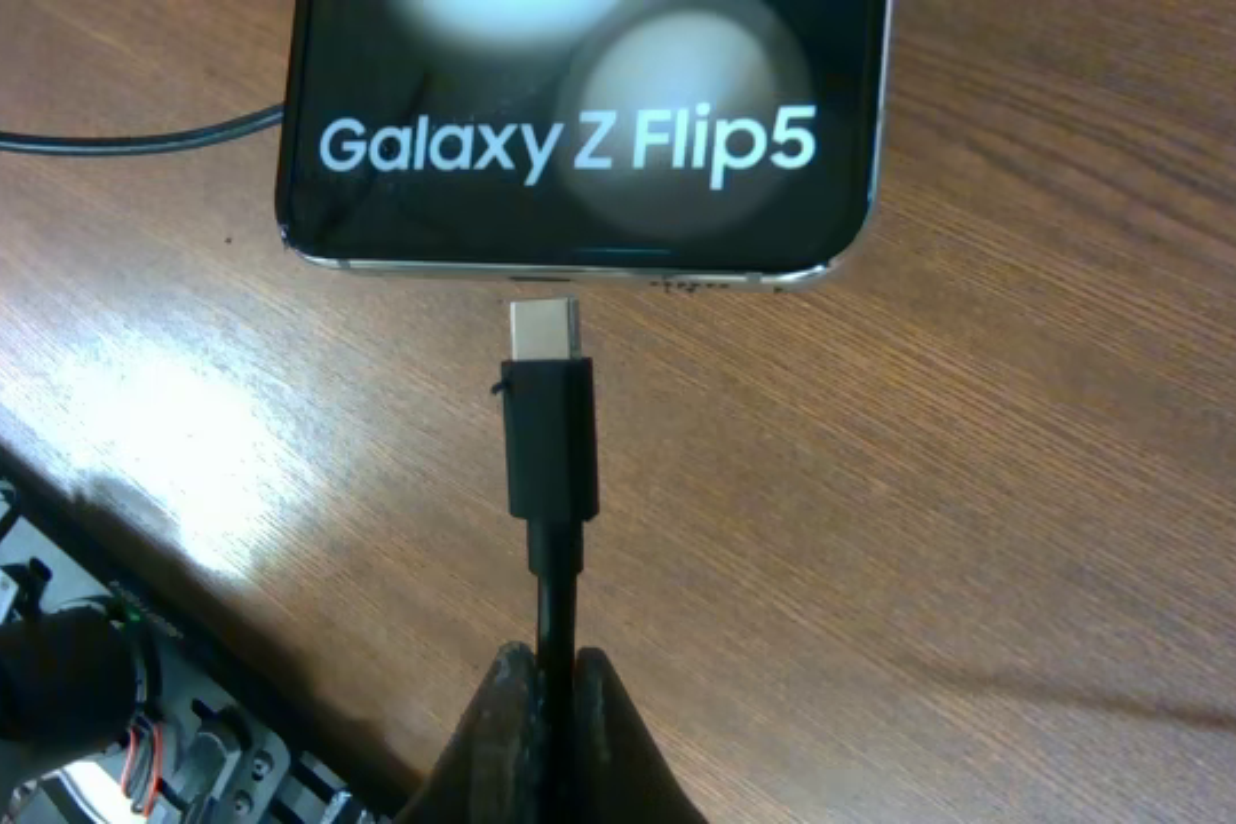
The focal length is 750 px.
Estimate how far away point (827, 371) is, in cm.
27.6
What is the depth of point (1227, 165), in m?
0.24
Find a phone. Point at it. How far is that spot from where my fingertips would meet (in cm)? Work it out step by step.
Where the fingertips would meet: pixel (561, 682), depth ~ 9.5 cm
Phone: pixel (628, 140), depth ~ 7.7 cm
Forward = object depth - fingertip depth = 7.7 - 9.5 = -1.8 cm
Right of the fingertips ~ 0.7 cm
Down from the fingertips ~ -6.3 cm
Distance = sqrt(forward**2 + right**2 + down**2) = sqrt((-1.8)**2 + 0.7**2 + (-6.3)**2) = 6.6 cm
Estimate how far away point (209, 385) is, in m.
0.36
